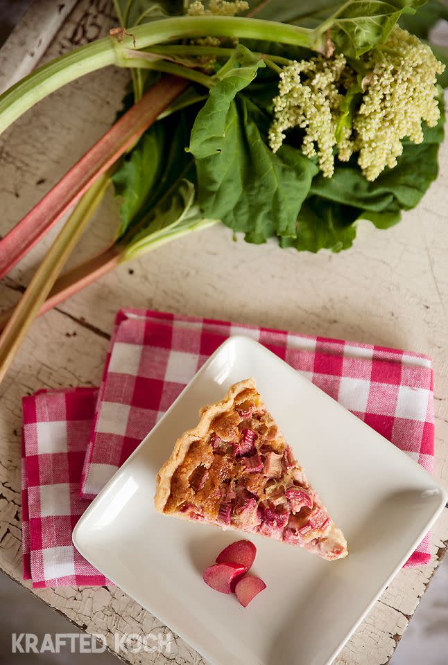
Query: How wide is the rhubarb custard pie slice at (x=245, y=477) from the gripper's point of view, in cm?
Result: 7.3 cm
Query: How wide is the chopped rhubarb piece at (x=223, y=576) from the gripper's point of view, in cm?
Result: 2.0 cm
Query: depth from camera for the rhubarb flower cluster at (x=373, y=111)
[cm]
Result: 58.0 cm
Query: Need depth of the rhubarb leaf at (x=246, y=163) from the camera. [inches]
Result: 24.1 in
